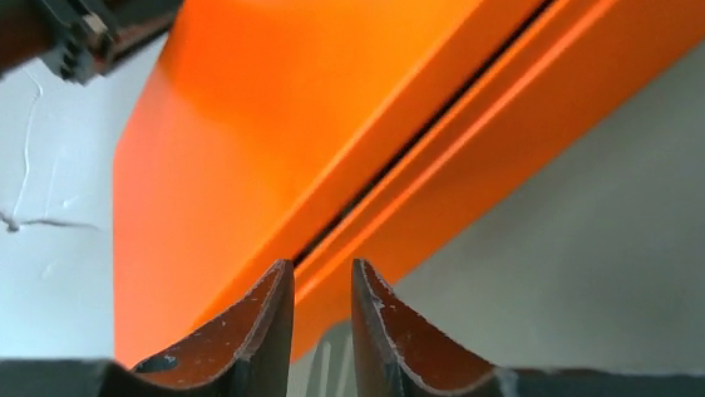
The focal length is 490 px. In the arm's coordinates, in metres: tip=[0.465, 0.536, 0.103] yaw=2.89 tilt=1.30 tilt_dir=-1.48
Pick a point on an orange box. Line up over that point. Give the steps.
Orange box: pixel (376, 60)
Going straight down, the gripper lands at: (469, 286)
Error right in the picture ≈ 0.024 m (measured in the arm's xy plane; from this camera angle, the point appears left of the landing spot)
Error up in the picture ≈ 0.061 m
Picture right, in the arm's axes = (cos(yaw), sin(yaw)) = (cos(2.89), sin(2.89)) = (-0.969, 0.249)
Picture up, in the arm's axes = (-sin(yaw), cos(yaw)) = (-0.249, -0.969)
Move = error right × picture right + error up × picture up = 0.024 × (-0.969, 0.249) + 0.061 × (-0.249, -0.969) = (-0.038, -0.053) m
Target = tip + move = (0.465, 0.536) + (-0.038, -0.053) = (0.427, 0.483) m
Length of the move = √((-0.038)² + (-0.053)²) = 0.065 m
Lined up already (within 0.02 m)? 0.065 ≥ 0.02, so no
